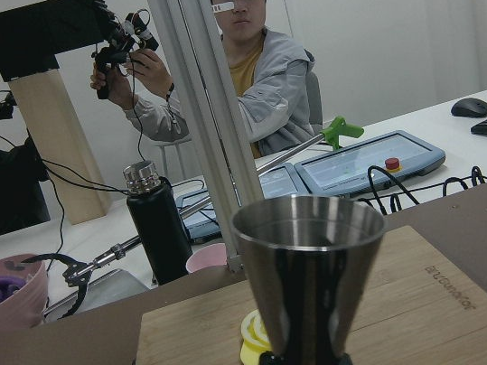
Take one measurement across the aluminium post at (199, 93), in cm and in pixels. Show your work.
Actual size: about 5.9 cm
Endpoints: (179, 100), (231, 84)
Apparent size = sqrt((231 - 179)^2 + (100 - 84)^2) = 54 px
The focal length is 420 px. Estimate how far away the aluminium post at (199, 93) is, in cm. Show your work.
Distance = focal length * actual size / apparent size = 420 * 5.9 / 54 = 45.9 cm
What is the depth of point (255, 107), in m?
1.185
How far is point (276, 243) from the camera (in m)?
0.148
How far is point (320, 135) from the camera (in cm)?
101.3
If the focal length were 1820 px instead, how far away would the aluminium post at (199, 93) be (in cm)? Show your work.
Distance = focal length * actual size / apparent size = 1820 * 5.9 / 54 = 198.9 cm
